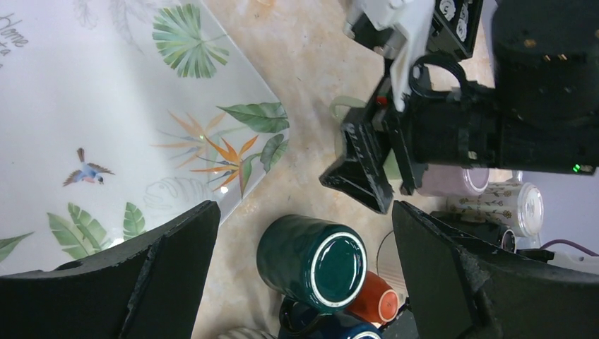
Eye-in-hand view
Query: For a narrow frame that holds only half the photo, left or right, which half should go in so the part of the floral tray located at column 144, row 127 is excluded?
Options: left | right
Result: right
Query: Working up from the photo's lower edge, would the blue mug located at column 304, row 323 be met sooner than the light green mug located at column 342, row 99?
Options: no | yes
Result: yes
